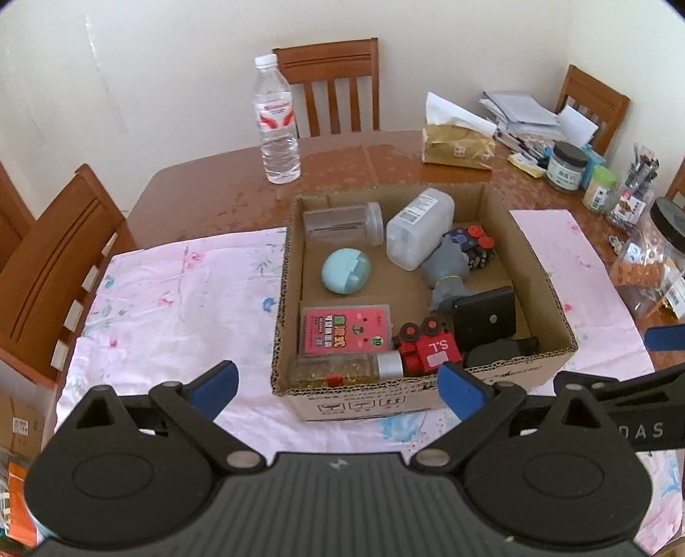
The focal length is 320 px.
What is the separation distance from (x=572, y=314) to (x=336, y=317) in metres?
0.286

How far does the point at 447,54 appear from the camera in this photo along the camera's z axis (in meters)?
1.008

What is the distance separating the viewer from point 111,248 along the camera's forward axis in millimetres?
466

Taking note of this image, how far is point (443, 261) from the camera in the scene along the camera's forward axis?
0.304 m

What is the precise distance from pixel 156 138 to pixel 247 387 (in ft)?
4.303

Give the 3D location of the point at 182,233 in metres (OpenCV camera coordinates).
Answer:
(-0.254, -0.073, 0.465)

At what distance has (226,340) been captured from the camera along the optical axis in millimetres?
329

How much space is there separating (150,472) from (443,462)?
2.38 inches

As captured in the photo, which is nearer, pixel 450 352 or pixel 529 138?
pixel 450 352

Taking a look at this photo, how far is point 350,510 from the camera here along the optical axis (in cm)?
4.4

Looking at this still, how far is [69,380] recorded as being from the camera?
0.962ft

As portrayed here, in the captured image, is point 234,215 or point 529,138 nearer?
point 234,215

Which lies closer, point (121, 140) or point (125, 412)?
point (125, 412)

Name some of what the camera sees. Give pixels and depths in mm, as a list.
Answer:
- cardboard box (553,296): 247 mm
- cloth (178,300): 369 mm

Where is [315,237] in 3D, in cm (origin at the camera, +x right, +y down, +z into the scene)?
(-3.1, -4.7, 36.5)

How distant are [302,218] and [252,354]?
6.70 inches

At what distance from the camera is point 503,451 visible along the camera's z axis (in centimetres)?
5.6

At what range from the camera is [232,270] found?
1.299 feet
